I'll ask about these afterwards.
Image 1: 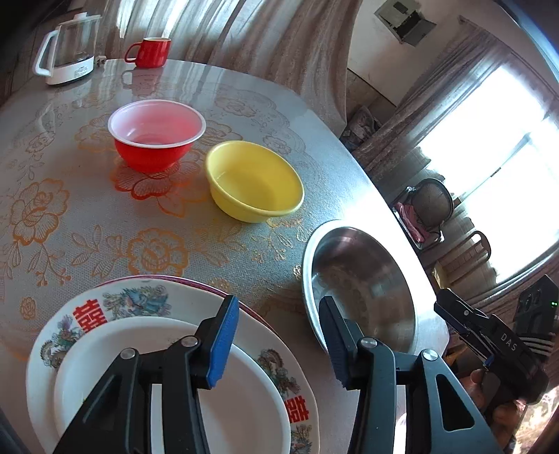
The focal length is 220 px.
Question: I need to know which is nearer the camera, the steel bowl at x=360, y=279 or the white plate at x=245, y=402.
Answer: the white plate

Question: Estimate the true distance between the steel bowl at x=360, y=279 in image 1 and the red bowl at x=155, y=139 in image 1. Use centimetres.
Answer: roughly 33.0 centimetres

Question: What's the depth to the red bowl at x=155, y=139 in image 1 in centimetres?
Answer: roughly 22.8 centimetres

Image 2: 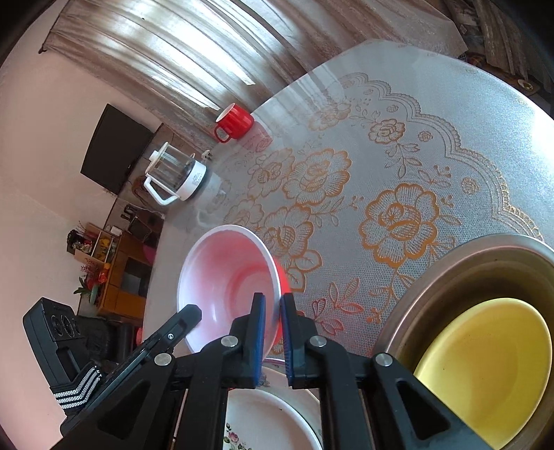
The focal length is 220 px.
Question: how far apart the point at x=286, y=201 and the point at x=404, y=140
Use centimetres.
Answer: roughly 19.3 centimetres

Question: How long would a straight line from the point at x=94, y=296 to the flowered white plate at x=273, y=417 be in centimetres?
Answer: roughly 298.1 centimetres

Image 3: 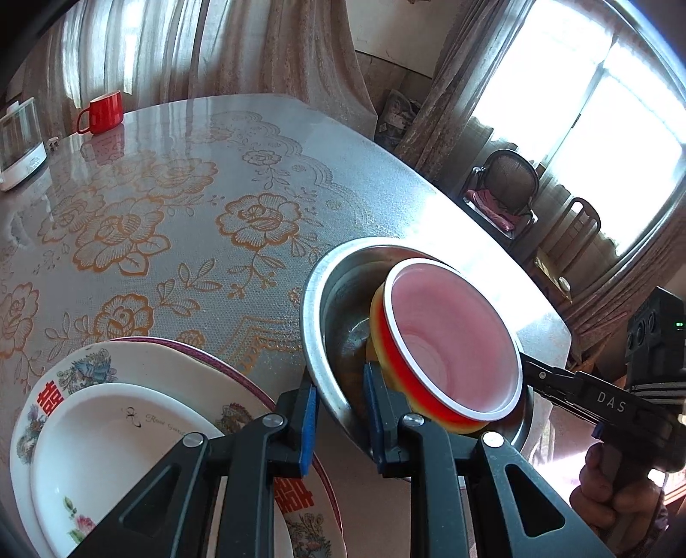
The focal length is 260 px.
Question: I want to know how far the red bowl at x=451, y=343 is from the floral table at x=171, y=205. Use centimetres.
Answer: roughly 30.0 centimetres

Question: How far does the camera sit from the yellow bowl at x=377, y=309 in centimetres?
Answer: roughly 13.3 centimetres

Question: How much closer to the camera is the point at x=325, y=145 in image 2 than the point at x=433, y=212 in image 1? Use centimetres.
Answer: 134.3 centimetres

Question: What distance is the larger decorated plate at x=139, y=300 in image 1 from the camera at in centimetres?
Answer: roughly 11.2 centimetres

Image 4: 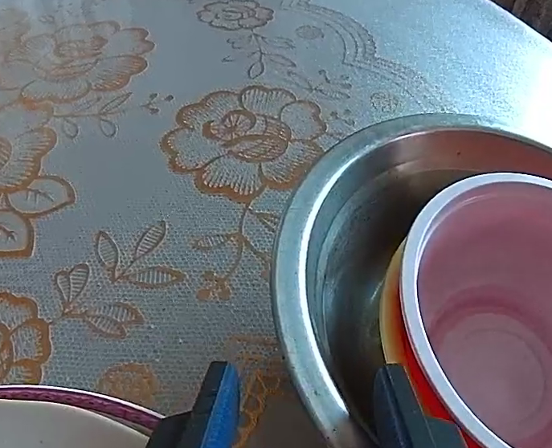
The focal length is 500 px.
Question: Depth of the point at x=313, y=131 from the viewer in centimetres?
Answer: roughly 26.8 centimetres

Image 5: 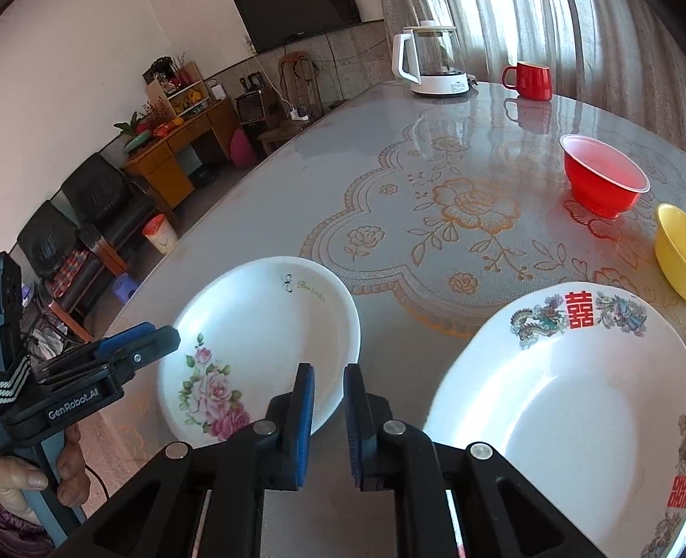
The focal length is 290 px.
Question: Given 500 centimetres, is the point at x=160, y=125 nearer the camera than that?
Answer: yes

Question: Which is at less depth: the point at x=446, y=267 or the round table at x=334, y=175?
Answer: the point at x=446, y=267

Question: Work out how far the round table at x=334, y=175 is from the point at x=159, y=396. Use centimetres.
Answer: roughly 30.4 centimetres

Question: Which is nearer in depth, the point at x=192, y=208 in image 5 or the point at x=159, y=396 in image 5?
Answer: the point at x=159, y=396 in image 5

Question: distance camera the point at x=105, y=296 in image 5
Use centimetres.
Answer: roughly 191.1 centimetres

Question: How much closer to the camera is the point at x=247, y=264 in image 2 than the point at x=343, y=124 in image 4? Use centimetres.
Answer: 10.1 centimetres

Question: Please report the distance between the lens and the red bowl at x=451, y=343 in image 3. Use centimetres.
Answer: roughly 18.3 centimetres

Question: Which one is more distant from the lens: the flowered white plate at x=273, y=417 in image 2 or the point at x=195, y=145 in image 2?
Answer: the point at x=195, y=145 in image 2

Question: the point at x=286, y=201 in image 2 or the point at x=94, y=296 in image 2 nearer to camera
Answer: the point at x=286, y=201 in image 2

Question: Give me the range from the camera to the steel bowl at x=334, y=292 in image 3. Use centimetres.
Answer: roughly 15.2 centimetres

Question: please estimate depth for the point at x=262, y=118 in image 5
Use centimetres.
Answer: roughly 213.9 centimetres

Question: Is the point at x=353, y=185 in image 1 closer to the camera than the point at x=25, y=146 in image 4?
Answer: no

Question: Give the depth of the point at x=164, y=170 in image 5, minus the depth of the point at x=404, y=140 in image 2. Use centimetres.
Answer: 176.8 centimetres

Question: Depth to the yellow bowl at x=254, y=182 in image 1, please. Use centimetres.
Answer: roughly 26.9 centimetres

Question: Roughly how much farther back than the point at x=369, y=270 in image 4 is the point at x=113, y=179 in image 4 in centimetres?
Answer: roughly 6.1 centimetres

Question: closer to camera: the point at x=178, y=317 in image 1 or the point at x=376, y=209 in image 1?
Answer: the point at x=178, y=317 in image 1

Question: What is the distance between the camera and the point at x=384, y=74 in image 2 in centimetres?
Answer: roughly 32.1 centimetres

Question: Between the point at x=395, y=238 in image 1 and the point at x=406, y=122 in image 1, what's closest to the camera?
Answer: the point at x=395, y=238 in image 1

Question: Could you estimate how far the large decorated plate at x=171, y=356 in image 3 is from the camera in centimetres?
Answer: roughly 11.3 centimetres

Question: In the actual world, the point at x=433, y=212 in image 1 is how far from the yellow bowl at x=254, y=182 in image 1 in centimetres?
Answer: roughly 209.4 centimetres

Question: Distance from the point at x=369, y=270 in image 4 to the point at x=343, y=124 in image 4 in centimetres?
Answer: roughly 12.4 centimetres

